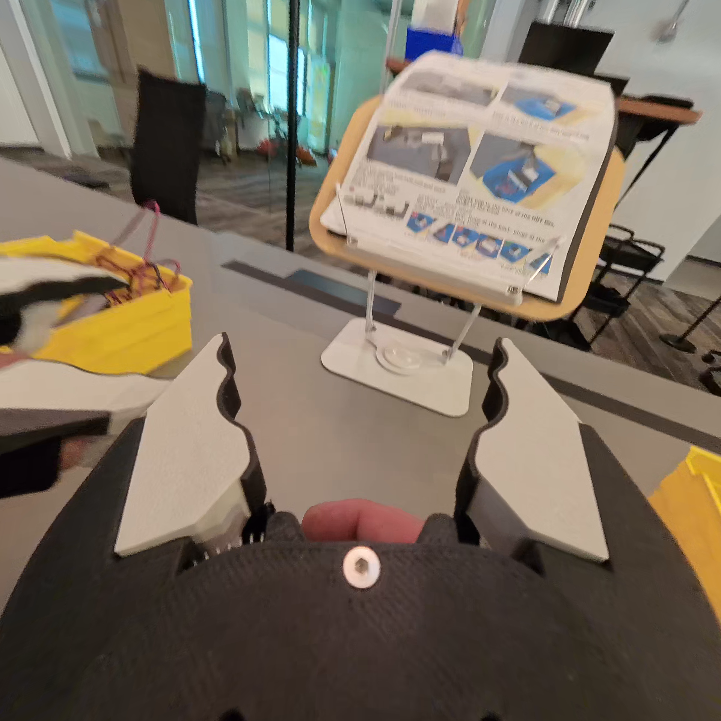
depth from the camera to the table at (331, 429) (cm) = 36
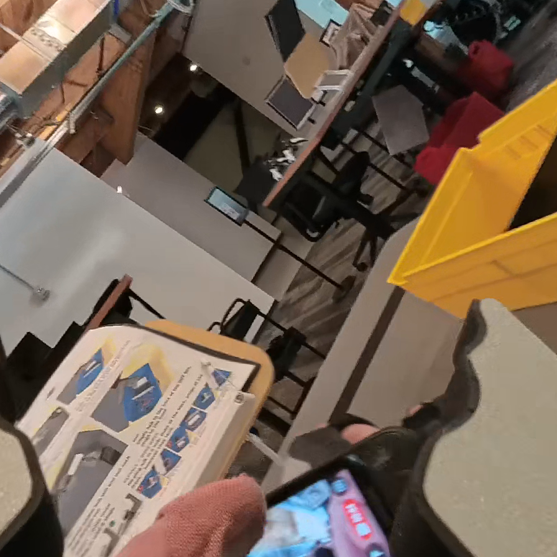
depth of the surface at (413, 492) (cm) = 7
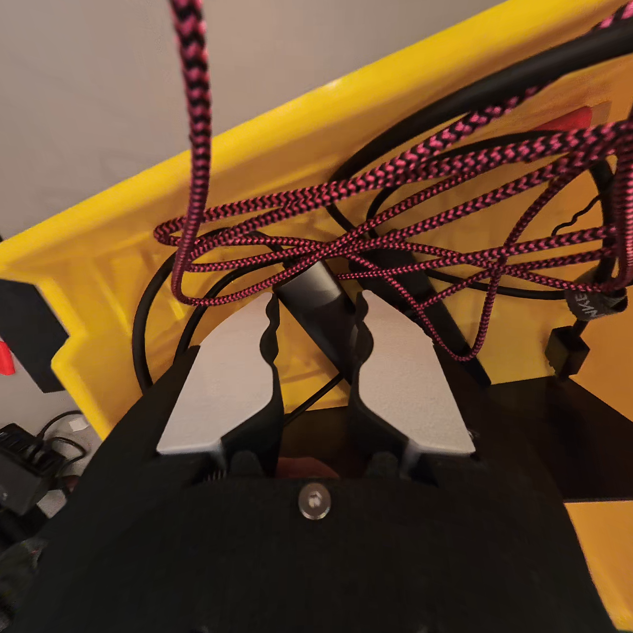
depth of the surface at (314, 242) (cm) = 12
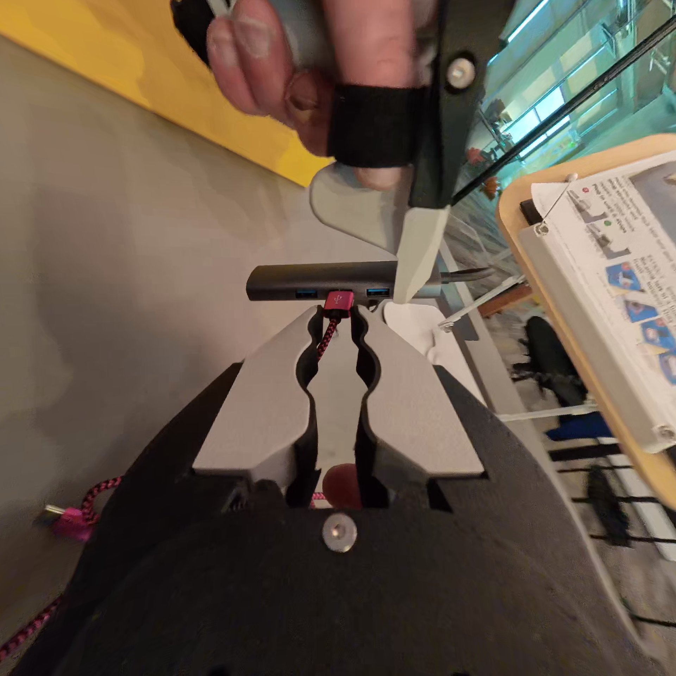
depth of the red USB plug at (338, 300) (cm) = 15
